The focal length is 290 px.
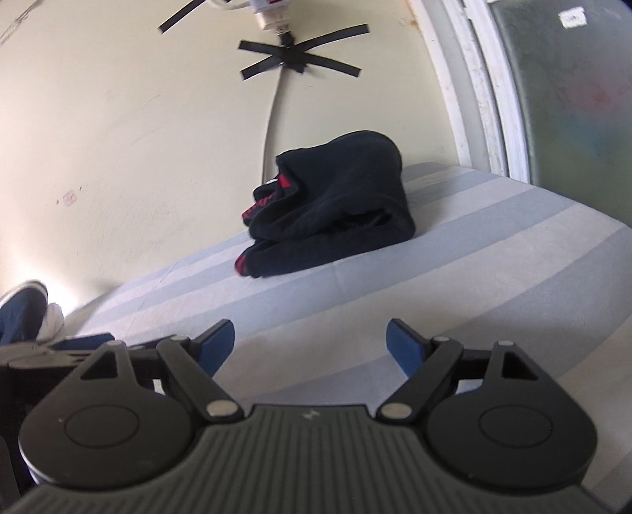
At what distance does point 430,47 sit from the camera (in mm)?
337

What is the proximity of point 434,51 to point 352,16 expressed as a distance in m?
0.134

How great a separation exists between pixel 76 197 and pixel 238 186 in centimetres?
30.2

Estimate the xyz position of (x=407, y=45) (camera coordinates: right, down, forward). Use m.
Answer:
(0.150, -0.330, 0.353)

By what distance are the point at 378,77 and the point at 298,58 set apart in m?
0.123

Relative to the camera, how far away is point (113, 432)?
0.136ft

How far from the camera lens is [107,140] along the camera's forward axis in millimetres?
359

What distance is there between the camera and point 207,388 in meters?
0.065

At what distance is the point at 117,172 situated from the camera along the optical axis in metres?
0.383

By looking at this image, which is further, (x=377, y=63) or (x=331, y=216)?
(x=377, y=63)

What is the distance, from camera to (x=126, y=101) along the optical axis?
340 mm

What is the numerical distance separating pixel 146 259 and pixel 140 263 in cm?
1.5

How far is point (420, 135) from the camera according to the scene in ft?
1.362

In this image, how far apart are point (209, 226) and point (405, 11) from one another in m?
0.476

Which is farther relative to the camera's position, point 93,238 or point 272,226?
point 93,238

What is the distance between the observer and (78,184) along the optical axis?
0.375m

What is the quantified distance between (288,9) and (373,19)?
13.0 centimetres

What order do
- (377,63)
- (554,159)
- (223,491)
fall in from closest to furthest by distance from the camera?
(223,491) → (554,159) → (377,63)

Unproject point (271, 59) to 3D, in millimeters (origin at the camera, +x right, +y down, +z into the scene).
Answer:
(-57, -285, 352)

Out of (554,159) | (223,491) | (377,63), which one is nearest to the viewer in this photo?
(223,491)

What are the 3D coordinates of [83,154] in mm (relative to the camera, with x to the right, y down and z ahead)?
(-379, -170, 357)

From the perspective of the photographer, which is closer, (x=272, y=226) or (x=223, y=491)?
(x=223, y=491)

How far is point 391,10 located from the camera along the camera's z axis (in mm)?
327
